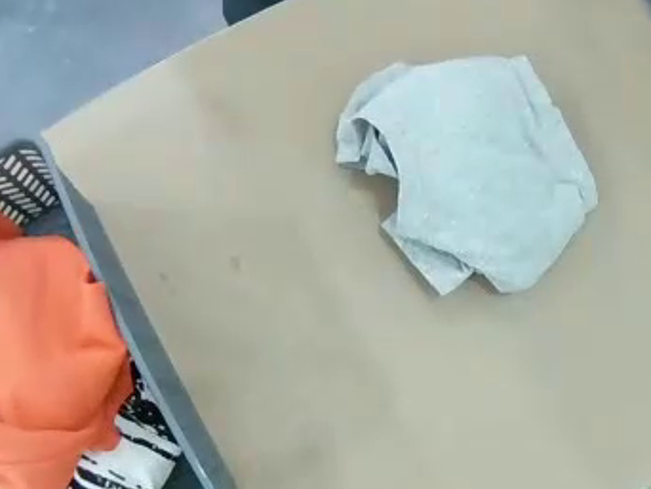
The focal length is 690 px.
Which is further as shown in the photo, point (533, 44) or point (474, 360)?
point (533, 44)

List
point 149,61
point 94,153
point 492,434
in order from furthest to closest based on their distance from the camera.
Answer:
1. point 149,61
2. point 94,153
3. point 492,434

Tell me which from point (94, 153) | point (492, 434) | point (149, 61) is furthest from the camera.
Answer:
point (149, 61)

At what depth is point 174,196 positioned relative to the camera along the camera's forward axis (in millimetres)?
560

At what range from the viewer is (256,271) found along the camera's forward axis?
548mm

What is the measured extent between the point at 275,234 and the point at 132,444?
0.651ft

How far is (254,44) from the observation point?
0.587 meters

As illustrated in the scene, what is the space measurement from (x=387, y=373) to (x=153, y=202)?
0.236 m

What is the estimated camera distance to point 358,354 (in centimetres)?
53.6

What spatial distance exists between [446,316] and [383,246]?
0.249ft

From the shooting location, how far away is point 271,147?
568mm

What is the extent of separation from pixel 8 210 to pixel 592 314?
1.588 feet

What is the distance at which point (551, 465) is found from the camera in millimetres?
519

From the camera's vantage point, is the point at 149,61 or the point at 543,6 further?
the point at 149,61

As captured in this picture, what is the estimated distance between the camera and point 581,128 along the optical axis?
0.574m

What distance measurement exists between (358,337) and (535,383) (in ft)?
0.489

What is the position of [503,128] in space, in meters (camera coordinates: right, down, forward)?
(0.137, -0.092, 0.522)

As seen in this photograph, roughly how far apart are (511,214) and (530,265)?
43mm

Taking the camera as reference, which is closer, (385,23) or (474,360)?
(474,360)

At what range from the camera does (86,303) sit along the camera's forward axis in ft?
1.348

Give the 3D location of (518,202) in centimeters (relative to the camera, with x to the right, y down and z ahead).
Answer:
(14.8, -3.3, 51.5)

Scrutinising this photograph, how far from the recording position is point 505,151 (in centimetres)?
51.9

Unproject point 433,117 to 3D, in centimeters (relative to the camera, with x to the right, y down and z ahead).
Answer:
(7.9, -9.7, 51.0)
